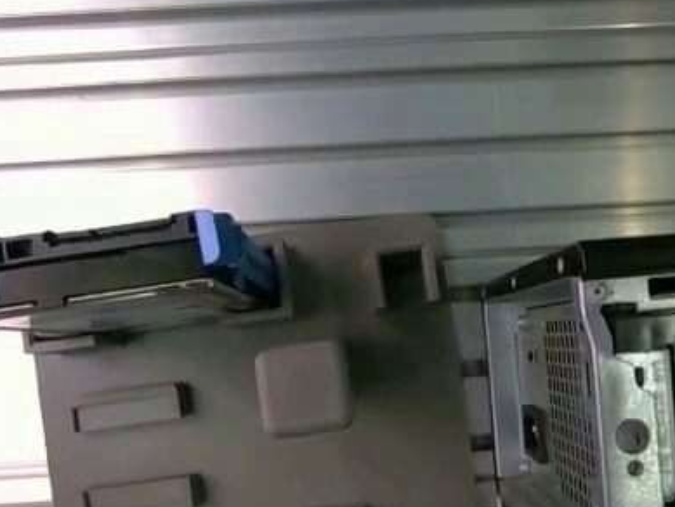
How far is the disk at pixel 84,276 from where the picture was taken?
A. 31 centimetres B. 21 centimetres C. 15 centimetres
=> B. 21 centimetres
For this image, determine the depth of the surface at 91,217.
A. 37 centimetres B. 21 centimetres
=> A. 37 centimetres
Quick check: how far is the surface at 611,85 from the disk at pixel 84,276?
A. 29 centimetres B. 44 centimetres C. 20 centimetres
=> A. 29 centimetres
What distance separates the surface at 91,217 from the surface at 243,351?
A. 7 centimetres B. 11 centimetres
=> B. 11 centimetres
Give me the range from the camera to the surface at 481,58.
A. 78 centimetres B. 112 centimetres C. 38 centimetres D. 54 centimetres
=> C. 38 centimetres
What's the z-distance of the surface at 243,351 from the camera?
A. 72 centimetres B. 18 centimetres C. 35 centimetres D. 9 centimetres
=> C. 35 centimetres
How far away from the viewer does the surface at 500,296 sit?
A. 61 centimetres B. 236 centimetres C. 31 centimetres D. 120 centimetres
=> C. 31 centimetres
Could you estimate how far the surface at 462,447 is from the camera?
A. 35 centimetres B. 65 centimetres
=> A. 35 centimetres
